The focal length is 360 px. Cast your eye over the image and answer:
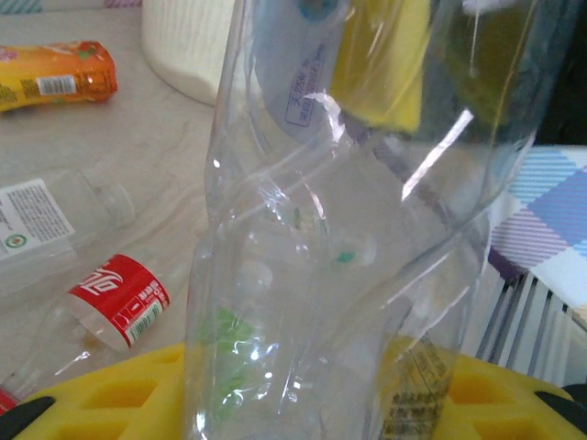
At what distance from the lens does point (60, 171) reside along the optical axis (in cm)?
30.5

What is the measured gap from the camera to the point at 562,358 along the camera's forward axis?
0.502 metres

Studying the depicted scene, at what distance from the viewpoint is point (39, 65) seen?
35.5cm

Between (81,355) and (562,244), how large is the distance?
64.2 centimetres

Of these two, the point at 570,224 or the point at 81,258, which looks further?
the point at 570,224

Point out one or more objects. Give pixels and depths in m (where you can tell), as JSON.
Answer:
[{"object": "crushed bottle", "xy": [303, 275]}, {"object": "red-label bottle", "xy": [119, 298], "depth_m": 0.257}]

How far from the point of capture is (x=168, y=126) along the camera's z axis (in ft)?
1.489

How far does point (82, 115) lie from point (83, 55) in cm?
6.5

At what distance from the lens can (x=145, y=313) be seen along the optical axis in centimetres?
26.8

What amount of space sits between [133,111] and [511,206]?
1.870 ft

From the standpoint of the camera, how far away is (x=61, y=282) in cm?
30.5

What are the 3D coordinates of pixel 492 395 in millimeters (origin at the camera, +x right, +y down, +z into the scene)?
(39, 33, 68)

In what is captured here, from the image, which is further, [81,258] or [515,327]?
[515,327]

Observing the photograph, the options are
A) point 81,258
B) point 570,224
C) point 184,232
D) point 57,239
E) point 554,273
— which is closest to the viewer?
point 57,239

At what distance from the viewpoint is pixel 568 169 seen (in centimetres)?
49.7

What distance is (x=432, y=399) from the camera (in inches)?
2.44

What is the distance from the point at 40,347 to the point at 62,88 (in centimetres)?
26.2

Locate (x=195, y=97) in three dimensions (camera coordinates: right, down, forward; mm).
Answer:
(-129, -173, 502)
